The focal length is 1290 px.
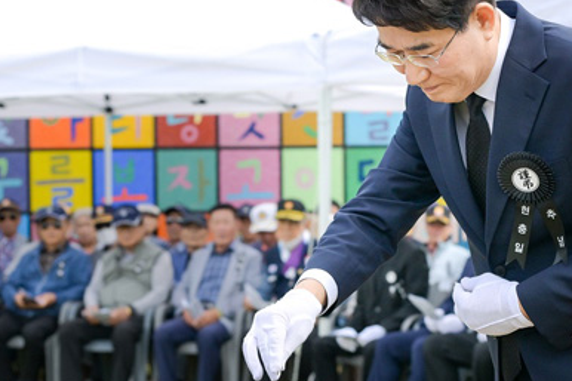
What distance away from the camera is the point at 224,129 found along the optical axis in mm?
12414

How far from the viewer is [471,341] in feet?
23.6

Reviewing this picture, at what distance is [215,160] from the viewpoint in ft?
40.7

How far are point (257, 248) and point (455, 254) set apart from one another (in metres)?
2.26

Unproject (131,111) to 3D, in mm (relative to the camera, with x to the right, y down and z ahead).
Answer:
(-1240, -629, 10463)

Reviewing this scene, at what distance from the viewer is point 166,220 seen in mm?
10719

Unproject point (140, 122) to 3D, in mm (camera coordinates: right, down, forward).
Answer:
(-1394, -651, 12480)

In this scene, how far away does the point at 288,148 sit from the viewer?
12251mm

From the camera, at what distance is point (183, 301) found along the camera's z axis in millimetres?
9028

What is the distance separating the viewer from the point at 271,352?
2221mm

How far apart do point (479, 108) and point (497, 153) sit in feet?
0.35

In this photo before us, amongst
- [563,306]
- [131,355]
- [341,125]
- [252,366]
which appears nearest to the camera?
[563,306]

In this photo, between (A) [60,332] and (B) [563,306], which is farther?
(A) [60,332]

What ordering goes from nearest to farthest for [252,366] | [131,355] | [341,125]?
[252,366]
[131,355]
[341,125]

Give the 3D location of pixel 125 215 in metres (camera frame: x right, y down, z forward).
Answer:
(-1.16, 0.18, 9.40)

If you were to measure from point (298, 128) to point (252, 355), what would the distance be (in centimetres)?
998

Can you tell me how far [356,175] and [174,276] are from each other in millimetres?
3073

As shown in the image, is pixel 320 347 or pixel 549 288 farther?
pixel 320 347

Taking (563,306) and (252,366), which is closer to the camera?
(563,306)

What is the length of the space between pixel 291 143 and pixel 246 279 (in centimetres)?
352

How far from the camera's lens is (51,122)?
12705 mm

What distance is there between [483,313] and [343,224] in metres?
0.41

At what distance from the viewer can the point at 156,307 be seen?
29.9ft
